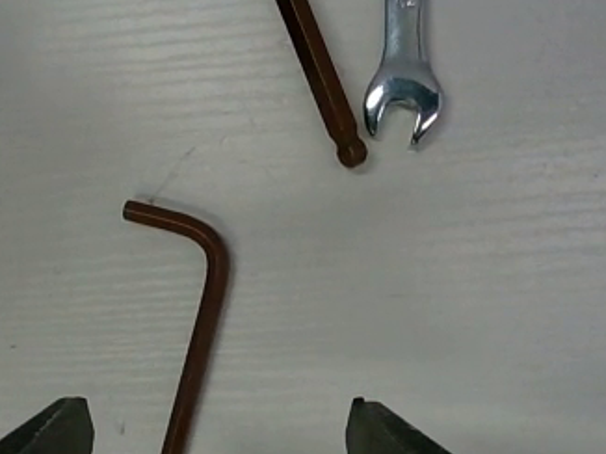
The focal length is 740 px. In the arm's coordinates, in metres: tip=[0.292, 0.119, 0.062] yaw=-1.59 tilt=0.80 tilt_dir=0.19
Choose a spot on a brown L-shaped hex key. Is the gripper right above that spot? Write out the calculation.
Brown L-shaped hex key: pixel (186, 410)
Going straight down, the gripper lands at: (265, 370)
Error right in the image: about -0.022 m
Error up in the image: about -0.011 m
Image right, in the arm's axes = (cos(yaw), sin(yaw)) = (cos(-1.59), sin(-1.59)) = (-0.019, -1.000)
Image up, in the arm's axes = (-sin(yaw), cos(yaw)) = (1.000, -0.019)
Move = error right * image right + error up * image up = -0.022 * (-0.019, -1.000) + (-0.011) * (1.000, -0.019) = (-0.011, 0.022) m
New position = tip + move = (0.292, 0.119) + (-0.011, 0.022) = (0.281, 0.141) m
Length of the move = sqrt((-0.011)^2 + 0.022^2) = 0.025 m
Lined up (within 0.02 m)? 0.025 >= 0.02, so no
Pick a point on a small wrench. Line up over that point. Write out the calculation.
Small wrench: pixel (404, 19)
Going straight down, the gripper lands at: (265, 370)
Error right in the image: about 0.038 m
Error up in the image: about 0.094 m
Image right, in the arm's axes = (cos(yaw), sin(yaw)) = (cos(-1.59), sin(-1.59)) = (-0.019, -1.000)
Image up, in the arm's axes = (-sin(yaw), cos(yaw)) = (1.000, -0.019)
Move = error right * image right + error up * image up = 0.038 * (-0.019, -1.000) + 0.094 * (1.000, -0.019) = (0.093, -0.040) m
New position = tip + move = (0.292, 0.119) + (0.093, -0.040) = (0.385, 0.079) m
Length of the move = sqrt(0.093^2 + (-0.040)^2) = 0.101 m
Lined up before the move (within 0.02 m)? 0.101 >= 0.02, so no
